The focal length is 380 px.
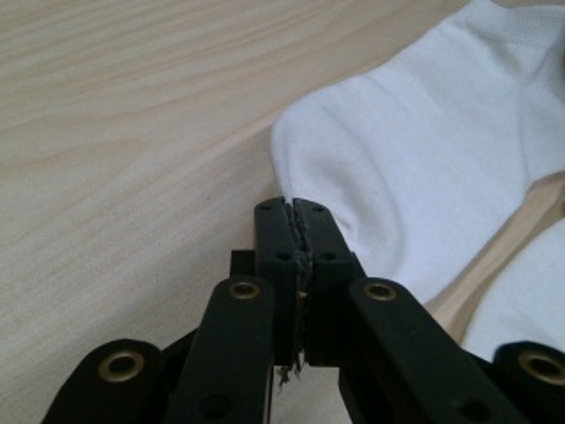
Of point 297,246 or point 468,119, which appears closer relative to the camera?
point 297,246

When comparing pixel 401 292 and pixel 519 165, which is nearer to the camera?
pixel 401 292

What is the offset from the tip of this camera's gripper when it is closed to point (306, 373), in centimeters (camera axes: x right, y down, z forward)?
(0.5, 4.2, 0.3)

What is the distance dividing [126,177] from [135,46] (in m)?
0.07

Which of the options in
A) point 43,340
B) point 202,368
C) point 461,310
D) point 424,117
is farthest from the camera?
point 424,117

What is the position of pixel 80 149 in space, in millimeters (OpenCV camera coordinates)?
(-73, -23, 132)

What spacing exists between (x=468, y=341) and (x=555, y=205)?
0.09m

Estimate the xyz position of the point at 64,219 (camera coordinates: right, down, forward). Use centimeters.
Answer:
(-7.1, 0.3, 11.9)

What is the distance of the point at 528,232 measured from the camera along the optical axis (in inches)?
6.65

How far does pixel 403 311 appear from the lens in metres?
0.07

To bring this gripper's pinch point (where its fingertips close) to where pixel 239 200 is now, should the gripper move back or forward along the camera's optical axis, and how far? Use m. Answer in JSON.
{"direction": "forward", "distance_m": 0.026}

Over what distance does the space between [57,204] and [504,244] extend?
16.9 cm

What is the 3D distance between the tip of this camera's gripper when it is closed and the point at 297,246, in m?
0.03

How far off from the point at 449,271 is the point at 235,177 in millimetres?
82

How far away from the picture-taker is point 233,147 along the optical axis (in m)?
0.15

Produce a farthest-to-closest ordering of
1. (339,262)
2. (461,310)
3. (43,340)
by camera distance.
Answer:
1. (461,310)
2. (43,340)
3. (339,262)

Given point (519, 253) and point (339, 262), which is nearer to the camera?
point (339, 262)

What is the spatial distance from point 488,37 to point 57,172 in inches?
7.39

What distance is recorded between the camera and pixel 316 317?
76 millimetres

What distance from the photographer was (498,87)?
0.18 metres

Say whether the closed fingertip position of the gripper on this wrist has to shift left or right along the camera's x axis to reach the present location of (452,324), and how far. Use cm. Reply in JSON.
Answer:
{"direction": "right", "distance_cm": 5.7}

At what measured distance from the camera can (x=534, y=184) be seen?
7.22 inches

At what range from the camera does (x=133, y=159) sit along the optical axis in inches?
5.35

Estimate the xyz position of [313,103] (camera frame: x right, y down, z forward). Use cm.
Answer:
(1.1, -3.9, 13.7)

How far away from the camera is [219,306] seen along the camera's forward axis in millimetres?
64

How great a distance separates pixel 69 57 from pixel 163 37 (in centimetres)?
4.2

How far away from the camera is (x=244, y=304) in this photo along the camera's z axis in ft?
0.21
